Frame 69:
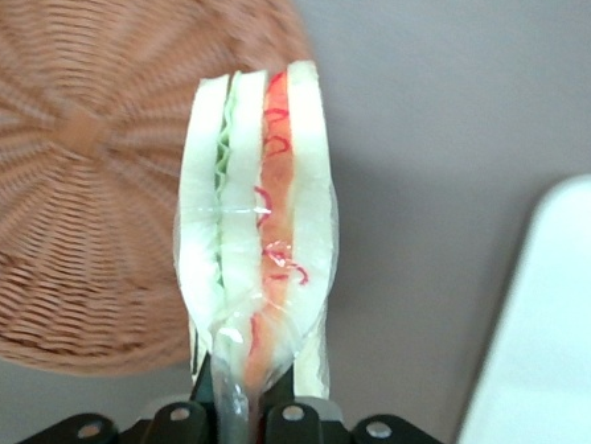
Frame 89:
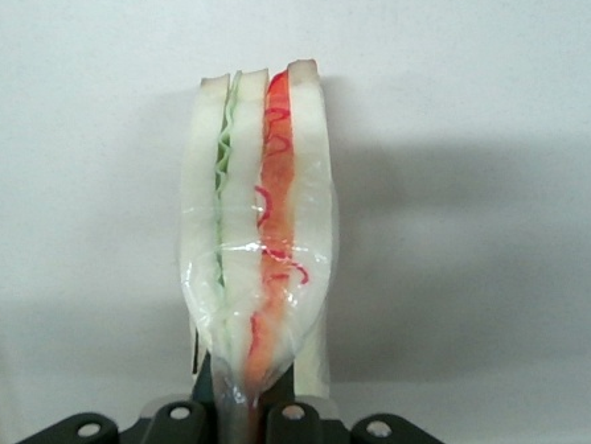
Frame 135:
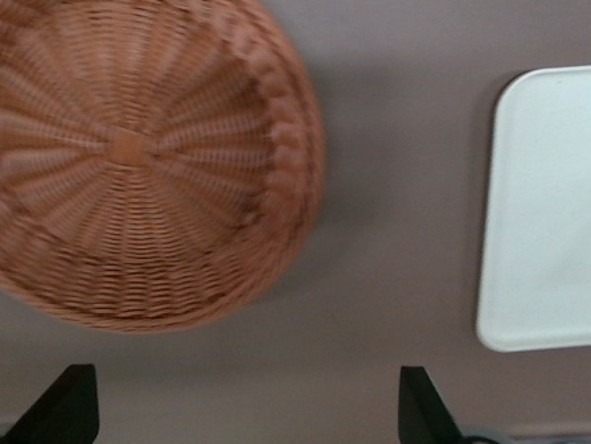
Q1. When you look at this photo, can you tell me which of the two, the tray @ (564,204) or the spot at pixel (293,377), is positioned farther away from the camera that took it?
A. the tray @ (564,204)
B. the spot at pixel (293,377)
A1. B. the spot at pixel (293,377)

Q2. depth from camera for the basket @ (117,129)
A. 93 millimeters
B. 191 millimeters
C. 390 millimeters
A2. C. 390 millimeters

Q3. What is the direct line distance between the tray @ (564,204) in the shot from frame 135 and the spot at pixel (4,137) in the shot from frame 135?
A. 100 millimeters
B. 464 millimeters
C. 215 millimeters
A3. B. 464 millimeters

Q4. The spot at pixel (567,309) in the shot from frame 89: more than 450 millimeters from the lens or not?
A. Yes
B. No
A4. B. No

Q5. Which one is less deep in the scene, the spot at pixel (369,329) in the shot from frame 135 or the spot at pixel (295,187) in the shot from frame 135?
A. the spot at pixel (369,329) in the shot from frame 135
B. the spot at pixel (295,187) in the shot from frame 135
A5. B. the spot at pixel (295,187) in the shot from frame 135

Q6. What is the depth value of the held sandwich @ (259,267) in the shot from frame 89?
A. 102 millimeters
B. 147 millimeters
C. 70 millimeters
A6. B. 147 millimeters

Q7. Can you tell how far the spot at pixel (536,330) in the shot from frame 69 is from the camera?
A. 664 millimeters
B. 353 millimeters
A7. B. 353 millimeters

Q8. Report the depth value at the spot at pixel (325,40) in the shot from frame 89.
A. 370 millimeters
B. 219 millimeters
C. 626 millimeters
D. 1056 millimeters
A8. B. 219 millimeters

